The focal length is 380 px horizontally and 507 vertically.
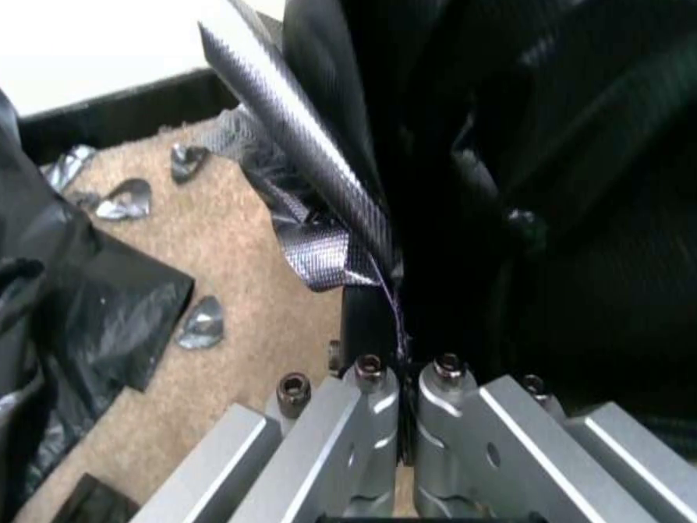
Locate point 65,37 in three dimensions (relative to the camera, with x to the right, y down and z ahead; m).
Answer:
(-0.315, -0.187, 0.424)

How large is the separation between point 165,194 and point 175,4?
6.25 inches

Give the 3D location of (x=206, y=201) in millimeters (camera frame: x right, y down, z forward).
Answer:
(-162, -51, 436)

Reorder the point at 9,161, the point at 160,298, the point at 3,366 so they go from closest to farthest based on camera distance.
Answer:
the point at 3,366
the point at 160,298
the point at 9,161

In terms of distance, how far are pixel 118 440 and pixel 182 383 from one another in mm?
57

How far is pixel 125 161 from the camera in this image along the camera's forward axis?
1.573 ft

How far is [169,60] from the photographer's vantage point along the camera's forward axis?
0.458 m

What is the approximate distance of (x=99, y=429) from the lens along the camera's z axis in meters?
0.315

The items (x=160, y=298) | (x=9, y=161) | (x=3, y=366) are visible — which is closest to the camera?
(x=3, y=366)

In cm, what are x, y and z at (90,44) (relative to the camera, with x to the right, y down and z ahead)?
(-29.4, -18.5, 43.2)

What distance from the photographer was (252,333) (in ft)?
1.151

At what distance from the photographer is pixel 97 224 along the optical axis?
427 millimetres

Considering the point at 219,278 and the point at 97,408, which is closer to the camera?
the point at 97,408

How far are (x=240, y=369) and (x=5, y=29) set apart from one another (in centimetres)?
38.4

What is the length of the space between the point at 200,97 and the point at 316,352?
310 millimetres

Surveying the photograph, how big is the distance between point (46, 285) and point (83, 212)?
0.091 m

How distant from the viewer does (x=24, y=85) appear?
445 millimetres

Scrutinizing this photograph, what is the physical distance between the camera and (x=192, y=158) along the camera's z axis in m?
0.466

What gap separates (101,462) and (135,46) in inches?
13.44

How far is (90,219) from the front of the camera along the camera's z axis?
0.430m

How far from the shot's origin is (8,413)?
26.7cm

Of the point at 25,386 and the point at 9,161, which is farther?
the point at 9,161
